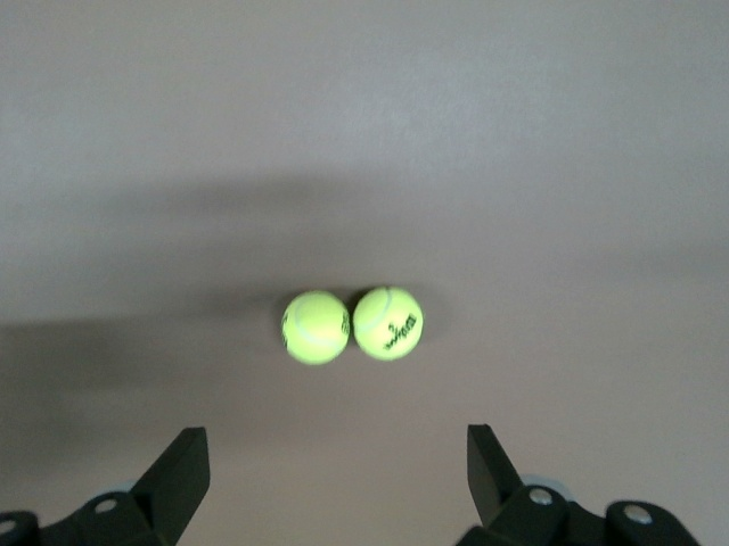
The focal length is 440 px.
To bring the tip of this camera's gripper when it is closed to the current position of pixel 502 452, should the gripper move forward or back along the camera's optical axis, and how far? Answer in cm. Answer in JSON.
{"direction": "back", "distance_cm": 3.7}

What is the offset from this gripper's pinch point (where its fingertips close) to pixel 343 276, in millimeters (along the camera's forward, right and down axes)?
(292, -14, -57)

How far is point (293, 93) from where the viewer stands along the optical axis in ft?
1.333

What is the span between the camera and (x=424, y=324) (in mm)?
474

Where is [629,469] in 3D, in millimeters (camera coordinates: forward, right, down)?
(537, 323, 240)

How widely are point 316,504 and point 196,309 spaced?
0.912 feet

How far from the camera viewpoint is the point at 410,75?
407 millimetres

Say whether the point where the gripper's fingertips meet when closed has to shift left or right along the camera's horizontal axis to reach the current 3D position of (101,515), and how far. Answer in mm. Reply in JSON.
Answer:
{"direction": "left", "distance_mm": 50}

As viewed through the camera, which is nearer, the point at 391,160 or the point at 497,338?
the point at 391,160

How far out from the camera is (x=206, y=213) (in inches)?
17.01

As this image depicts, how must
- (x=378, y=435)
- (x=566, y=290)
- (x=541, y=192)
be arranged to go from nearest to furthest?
1. (x=541, y=192)
2. (x=566, y=290)
3. (x=378, y=435)

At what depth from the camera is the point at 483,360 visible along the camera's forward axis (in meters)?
0.489

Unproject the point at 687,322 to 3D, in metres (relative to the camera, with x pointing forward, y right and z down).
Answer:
(0.487, 0.357, 0.053)

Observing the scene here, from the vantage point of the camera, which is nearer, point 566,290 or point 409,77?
point 409,77

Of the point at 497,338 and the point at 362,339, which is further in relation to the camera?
the point at 497,338

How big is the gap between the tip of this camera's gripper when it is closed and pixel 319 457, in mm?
385

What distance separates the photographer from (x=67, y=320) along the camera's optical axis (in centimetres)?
45.5

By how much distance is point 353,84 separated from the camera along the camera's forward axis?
0.406m

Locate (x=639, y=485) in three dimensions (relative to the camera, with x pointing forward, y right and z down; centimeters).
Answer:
(54.4, 34.0, 26.3)

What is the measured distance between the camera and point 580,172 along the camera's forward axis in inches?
17.20

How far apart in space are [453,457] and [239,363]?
27.4 cm

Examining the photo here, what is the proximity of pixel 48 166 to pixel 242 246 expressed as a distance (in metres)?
0.194

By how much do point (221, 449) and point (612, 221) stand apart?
496mm

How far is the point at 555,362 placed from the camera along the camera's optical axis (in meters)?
0.493

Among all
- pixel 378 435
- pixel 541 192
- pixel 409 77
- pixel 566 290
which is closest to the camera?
pixel 409 77

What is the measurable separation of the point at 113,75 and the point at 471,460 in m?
0.437

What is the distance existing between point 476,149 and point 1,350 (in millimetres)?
533
